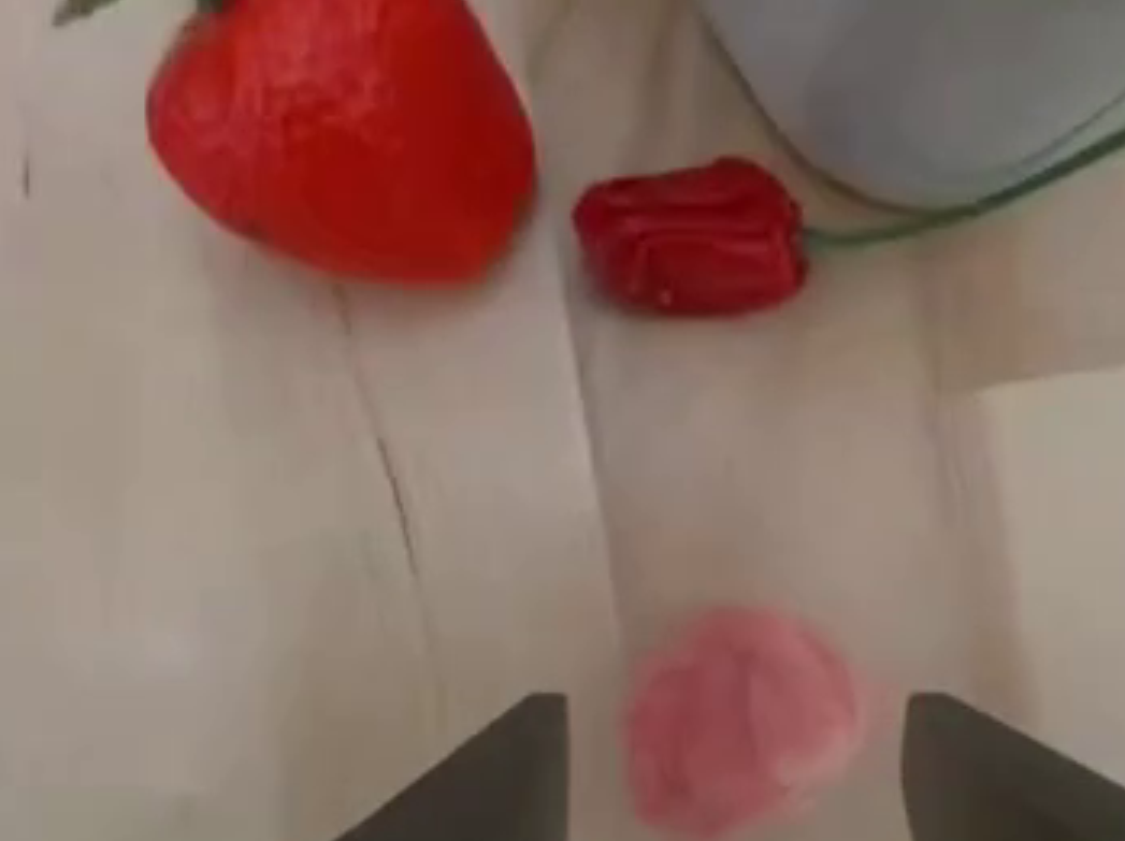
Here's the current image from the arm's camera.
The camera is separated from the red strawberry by 0.107 meters.
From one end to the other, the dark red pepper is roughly 0.028 meters.
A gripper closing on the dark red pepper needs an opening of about 0.018 meters.
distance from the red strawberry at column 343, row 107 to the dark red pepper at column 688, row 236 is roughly 0.042 meters
